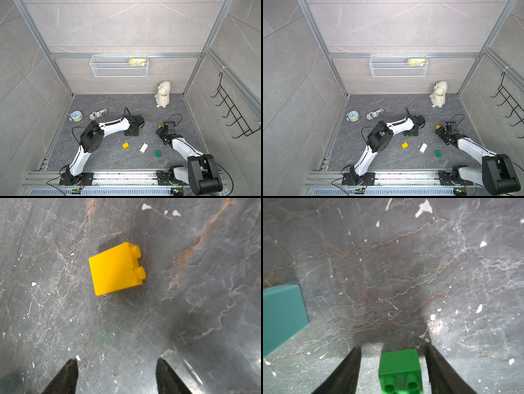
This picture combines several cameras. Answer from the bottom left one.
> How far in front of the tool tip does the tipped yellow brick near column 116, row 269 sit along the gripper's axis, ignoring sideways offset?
Approx. 4.5 centimetres
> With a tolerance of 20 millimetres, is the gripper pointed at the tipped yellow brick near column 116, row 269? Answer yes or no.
No
